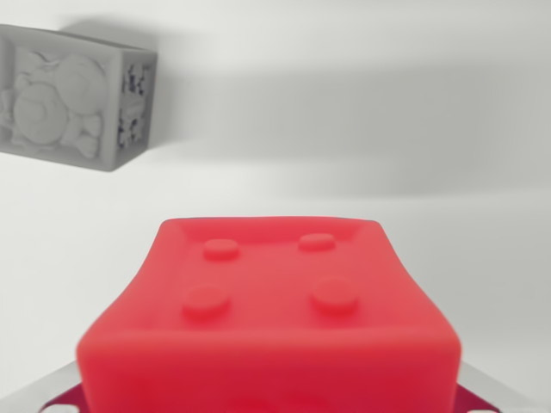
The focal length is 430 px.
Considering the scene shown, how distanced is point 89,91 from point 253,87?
3.27 inches

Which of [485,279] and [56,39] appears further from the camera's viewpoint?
[485,279]

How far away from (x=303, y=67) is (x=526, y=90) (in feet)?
0.391

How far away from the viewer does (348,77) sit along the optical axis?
23.2cm

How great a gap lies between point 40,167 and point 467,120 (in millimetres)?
239

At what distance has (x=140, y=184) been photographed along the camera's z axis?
0.250 meters

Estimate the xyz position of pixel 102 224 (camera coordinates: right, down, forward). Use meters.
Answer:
(-0.106, 0.009, 0.257)

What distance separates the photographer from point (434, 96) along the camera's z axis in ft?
0.769

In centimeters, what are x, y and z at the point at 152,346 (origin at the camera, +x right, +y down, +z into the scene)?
(-1.9, 2.1, 6.5)

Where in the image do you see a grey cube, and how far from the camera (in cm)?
(73, 96), 18.8 cm

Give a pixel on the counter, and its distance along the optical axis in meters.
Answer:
(387, 172), 0.246 meters

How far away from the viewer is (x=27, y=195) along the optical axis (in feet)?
0.828

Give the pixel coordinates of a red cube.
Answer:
(269, 318)

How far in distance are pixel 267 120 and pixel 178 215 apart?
76 millimetres

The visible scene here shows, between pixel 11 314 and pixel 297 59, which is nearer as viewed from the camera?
pixel 297 59

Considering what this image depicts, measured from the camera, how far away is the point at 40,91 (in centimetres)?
18.8

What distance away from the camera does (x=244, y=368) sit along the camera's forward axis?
0.065 metres

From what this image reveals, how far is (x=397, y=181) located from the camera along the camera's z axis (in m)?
0.248

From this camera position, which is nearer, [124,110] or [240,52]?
[124,110]

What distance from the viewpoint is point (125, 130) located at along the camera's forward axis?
0.204 m
